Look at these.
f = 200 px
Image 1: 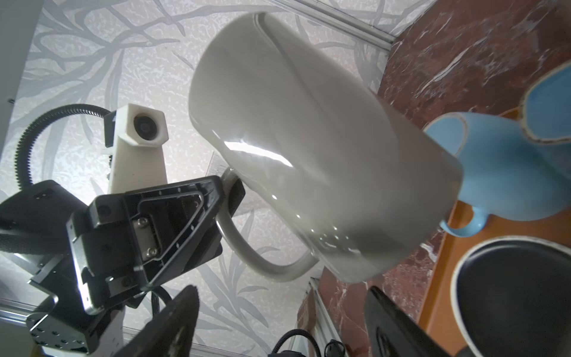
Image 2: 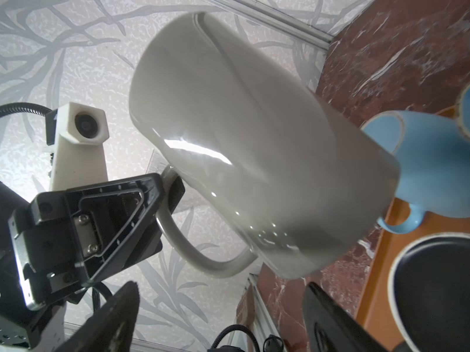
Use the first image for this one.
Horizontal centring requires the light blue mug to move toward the left.
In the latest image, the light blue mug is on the right.
